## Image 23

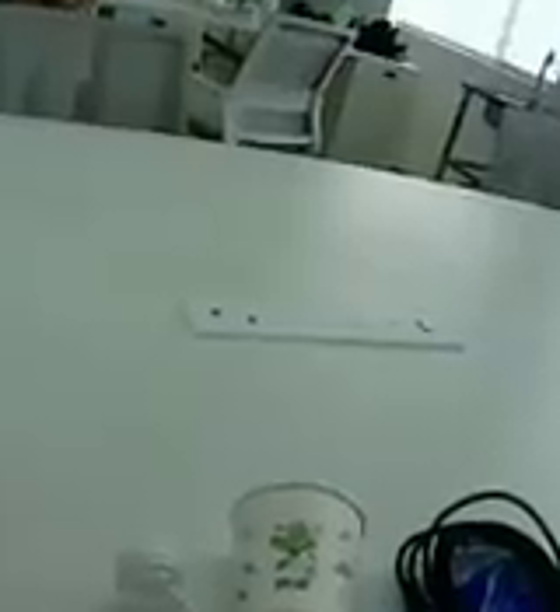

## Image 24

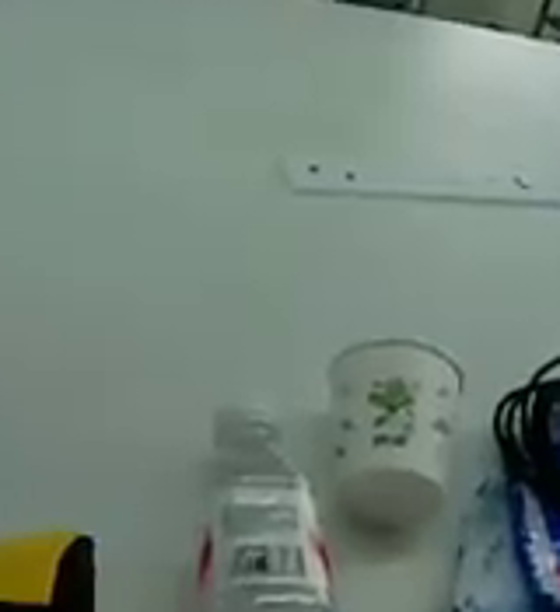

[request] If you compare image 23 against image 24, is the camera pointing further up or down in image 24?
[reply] Down
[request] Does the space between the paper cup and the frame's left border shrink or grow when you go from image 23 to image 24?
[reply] Grow
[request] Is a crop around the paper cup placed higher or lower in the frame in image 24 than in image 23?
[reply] Higher
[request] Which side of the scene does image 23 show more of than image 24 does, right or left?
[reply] Right
